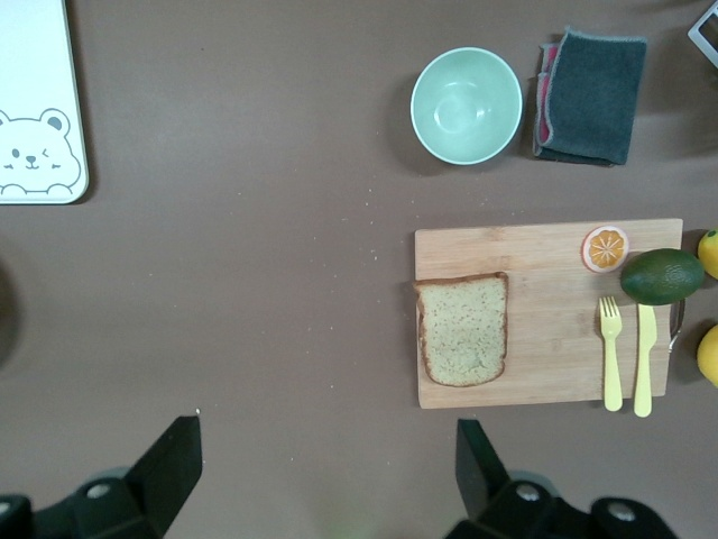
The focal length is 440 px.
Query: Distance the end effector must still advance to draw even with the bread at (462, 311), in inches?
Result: 14.3 in
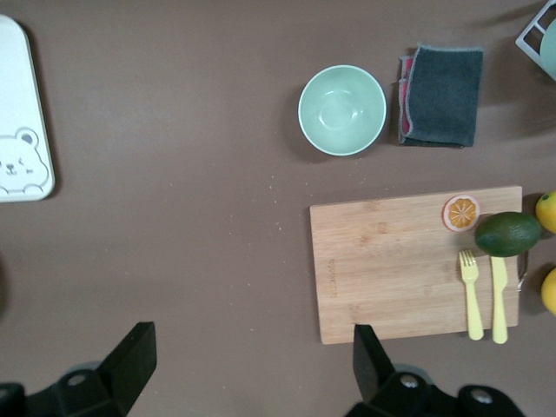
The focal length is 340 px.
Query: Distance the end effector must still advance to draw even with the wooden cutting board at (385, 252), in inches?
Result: 14.2 in
